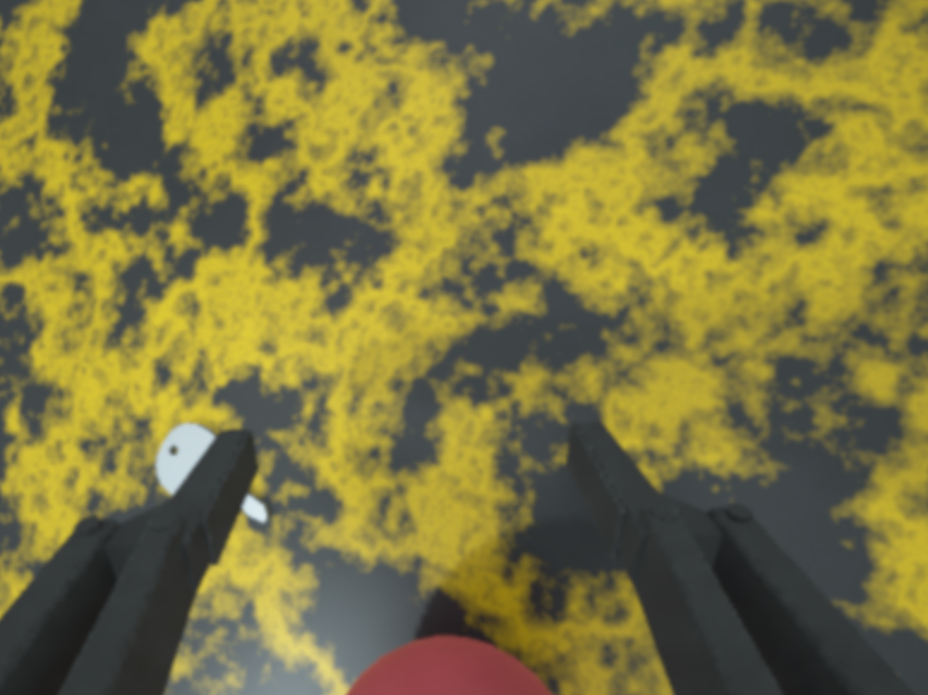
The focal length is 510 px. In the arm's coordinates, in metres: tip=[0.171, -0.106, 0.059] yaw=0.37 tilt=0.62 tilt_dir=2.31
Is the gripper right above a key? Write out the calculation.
Key: pixel (185, 456)
Going straight down, the gripper lands at: (431, 444)
Gap right in the picture: about -0.092 m
Gap up in the picture: about -0.003 m
Picture right, in the arm's axes = (cos(yaw), sin(yaw)) = (cos(0.37), sin(0.37)) = (0.932, 0.362)
Picture up, in the arm's axes = (-sin(yaw), cos(yaw)) = (-0.362, 0.932)
Move = gap right * picture right + gap up * picture up = -0.092 * (0.932, 0.362) + (-0.003) * (-0.362, 0.932) = (-0.085, -0.036) m
New position = tip + move = (0.171, -0.106) + (-0.085, -0.036) = (0.086, -0.142) m
Distance to move = sqrt((-0.085)^2 + (-0.036)^2) = 0.092 m
Lined up (within 0.02 m)? 0.092 >= 0.02, so no
